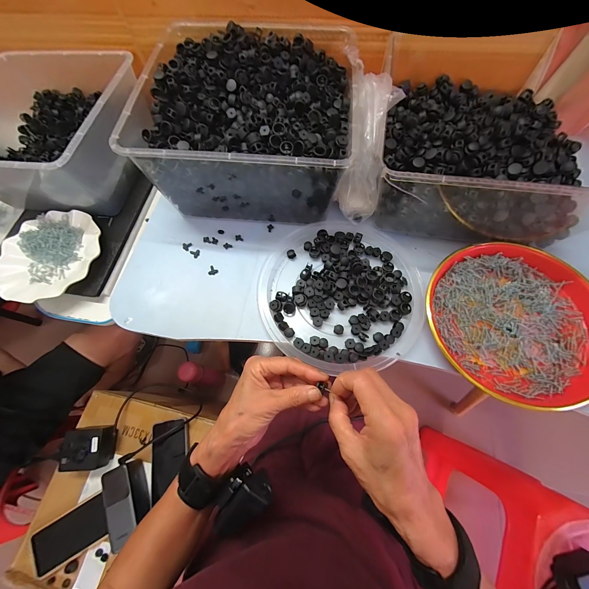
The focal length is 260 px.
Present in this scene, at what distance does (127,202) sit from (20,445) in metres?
0.533

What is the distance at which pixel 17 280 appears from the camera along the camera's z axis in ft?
1.481

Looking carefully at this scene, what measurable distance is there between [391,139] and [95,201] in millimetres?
535

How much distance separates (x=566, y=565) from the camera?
0.421 metres

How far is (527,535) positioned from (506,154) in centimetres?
65.7

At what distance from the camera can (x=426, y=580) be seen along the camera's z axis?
0.201m

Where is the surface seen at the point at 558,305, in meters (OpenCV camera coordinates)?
(0.365, 0.016, 0.356)

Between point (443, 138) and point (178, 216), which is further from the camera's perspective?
point (178, 216)

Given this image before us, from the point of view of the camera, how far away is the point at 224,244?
1.376 feet

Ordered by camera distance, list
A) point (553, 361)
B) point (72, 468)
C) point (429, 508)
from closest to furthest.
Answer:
point (429, 508) → point (553, 361) → point (72, 468)

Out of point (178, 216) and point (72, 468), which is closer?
point (178, 216)

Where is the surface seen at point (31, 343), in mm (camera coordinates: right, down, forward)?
(-1170, 217, 1149)

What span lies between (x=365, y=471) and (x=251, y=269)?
298 millimetres

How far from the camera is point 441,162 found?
0.349m

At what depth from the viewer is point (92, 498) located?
0.517 metres

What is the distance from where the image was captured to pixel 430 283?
0.360 m

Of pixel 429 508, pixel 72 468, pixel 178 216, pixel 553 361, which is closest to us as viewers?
pixel 429 508

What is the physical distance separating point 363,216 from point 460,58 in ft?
1.009

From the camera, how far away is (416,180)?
0.288 meters

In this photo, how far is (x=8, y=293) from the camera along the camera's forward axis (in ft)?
1.435

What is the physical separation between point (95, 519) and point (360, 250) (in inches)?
27.98

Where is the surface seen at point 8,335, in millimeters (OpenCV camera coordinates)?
(-1210, 174, 1090)

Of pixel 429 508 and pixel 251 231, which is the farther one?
pixel 251 231
